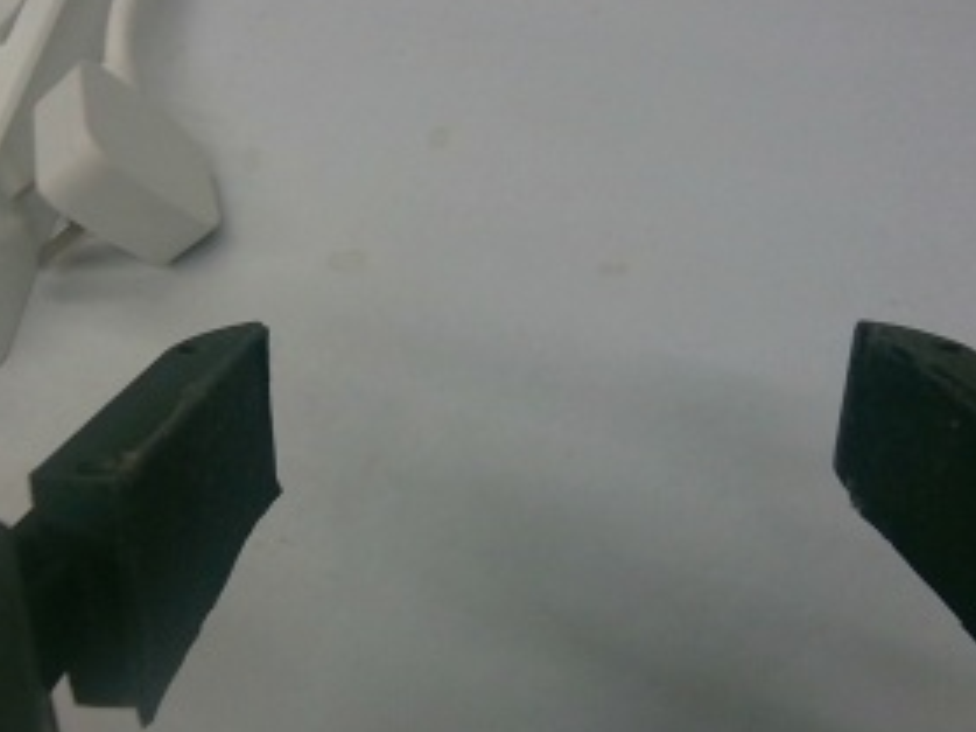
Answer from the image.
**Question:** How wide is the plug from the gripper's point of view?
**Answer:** Approx. 4.3 cm.

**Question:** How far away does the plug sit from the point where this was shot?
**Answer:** Approx. 15.1 cm.

